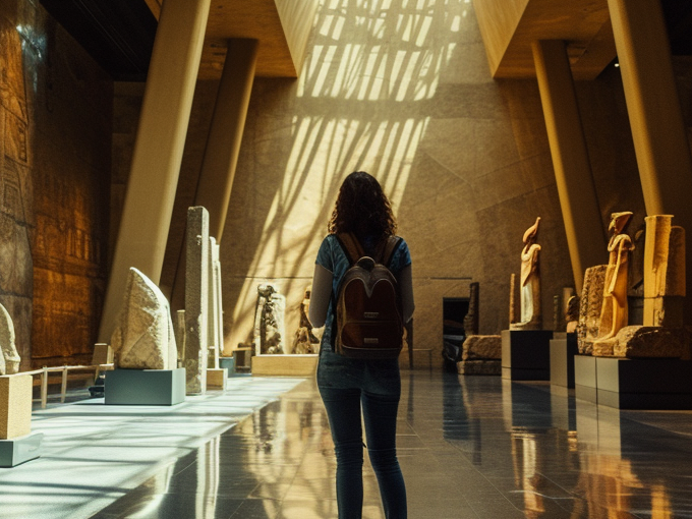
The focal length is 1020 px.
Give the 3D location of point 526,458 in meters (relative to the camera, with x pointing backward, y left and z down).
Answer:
(-8.92, -1.56, 1.71)

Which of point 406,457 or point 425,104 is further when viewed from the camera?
point 425,104

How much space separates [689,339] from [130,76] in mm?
24776

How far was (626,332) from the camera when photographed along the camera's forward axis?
51.1 feet

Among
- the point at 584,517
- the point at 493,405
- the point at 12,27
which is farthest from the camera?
the point at 12,27

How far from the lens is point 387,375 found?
4.50m

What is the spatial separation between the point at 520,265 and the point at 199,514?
2567 centimetres

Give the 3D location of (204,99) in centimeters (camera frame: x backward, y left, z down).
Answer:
(-3391, 474, -536)

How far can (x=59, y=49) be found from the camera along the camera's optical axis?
2903 centimetres

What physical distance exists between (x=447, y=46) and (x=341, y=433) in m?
29.3

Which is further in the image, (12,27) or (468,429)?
(12,27)

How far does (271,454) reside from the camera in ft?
29.7

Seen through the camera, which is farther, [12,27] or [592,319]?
[12,27]

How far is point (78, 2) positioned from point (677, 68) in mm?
19122

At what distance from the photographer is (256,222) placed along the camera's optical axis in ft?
106

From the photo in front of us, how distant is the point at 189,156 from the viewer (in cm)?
3361

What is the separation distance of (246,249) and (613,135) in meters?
12.5

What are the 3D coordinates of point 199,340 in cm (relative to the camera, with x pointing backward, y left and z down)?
(-1663, 236, 130)

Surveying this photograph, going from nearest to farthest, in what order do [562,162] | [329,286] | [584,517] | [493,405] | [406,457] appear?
[329,286], [584,517], [406,457], [493,405], [562,162]

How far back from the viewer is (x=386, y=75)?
32797mm

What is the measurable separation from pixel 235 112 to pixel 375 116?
593 cm

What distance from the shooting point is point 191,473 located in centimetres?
778

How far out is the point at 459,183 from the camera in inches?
1273
